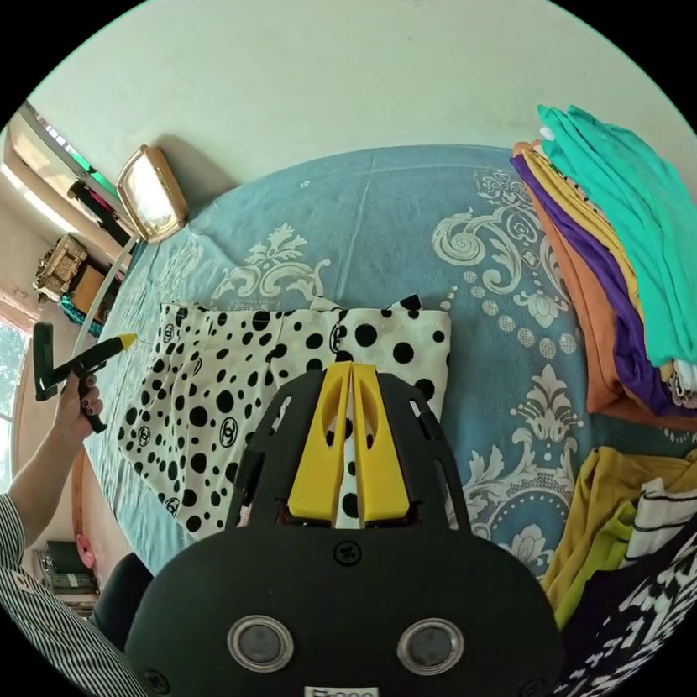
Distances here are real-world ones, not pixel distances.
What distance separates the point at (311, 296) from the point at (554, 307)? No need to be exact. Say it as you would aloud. thirty-six centimetres
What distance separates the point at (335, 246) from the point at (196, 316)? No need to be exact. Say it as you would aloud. thirty-two centimetres
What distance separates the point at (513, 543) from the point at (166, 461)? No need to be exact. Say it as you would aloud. fifty-six centimetres
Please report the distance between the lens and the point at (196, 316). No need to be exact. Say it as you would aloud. forty-five centimetres
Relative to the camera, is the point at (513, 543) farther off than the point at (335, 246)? no
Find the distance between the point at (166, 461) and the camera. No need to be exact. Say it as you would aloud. thirty-four centimetres
